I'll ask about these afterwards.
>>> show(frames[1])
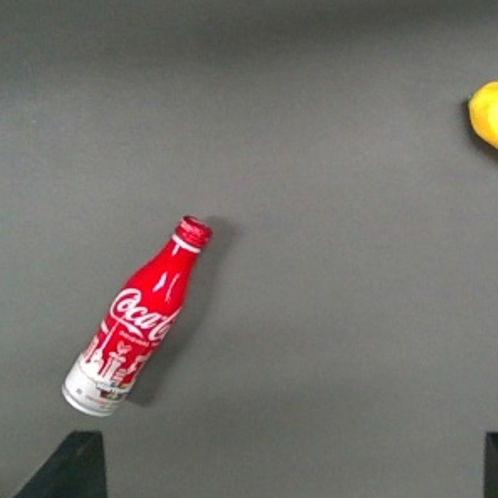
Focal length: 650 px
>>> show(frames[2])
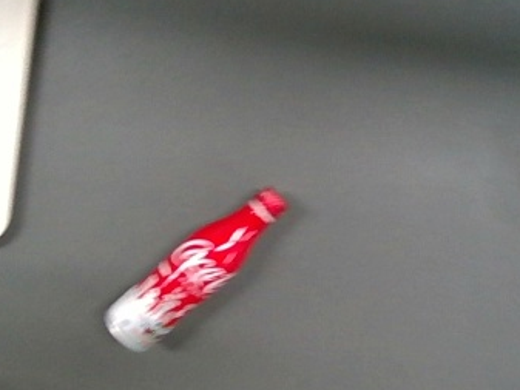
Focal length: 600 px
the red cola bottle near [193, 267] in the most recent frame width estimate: 5.2 cm
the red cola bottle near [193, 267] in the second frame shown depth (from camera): 52.5 cm
